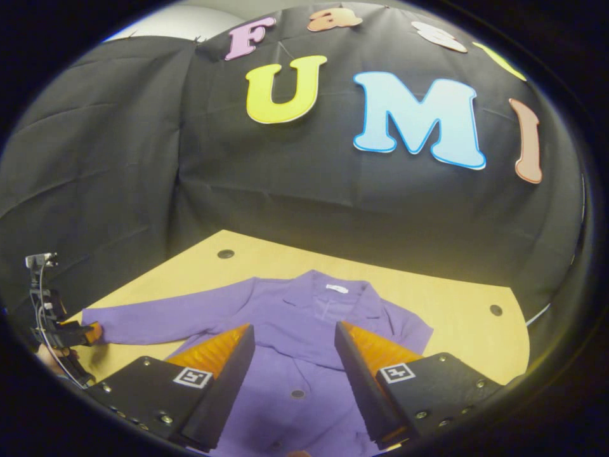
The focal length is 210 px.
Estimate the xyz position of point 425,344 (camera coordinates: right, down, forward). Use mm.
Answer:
(231, 241, 271)

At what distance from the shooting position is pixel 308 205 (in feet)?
1.966

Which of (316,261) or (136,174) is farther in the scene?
(136,174)

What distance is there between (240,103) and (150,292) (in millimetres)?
725

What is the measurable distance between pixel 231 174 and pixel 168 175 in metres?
0.424

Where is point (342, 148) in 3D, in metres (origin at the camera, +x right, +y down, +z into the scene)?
(0.105, -0.242, 0.503)

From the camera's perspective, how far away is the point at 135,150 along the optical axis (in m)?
0.671

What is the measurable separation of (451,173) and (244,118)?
64.9 centimetres

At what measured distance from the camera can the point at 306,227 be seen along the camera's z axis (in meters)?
0.629

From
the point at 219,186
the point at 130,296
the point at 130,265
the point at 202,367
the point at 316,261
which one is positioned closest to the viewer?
the point at 202,367

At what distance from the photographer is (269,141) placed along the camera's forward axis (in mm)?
576

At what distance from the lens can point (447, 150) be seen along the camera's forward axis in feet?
1.226

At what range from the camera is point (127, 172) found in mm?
692

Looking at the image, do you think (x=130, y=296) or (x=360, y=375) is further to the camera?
(x=130, y=296)

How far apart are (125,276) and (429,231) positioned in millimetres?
1446

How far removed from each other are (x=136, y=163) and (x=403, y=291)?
1230mm

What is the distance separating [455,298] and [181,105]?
1.326 m

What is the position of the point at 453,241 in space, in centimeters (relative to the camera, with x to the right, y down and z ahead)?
(41.4, 3.7, 45.3)

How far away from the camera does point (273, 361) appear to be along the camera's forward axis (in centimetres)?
25.4

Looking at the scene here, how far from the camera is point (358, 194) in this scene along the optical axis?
52.7cm

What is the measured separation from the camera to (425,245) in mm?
494

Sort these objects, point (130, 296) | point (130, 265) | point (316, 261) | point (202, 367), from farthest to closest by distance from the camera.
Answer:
point (130, 265) > point (316, 261) > point (130, 296) > point (202, 367)

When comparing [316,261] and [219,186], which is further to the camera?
[219,186]
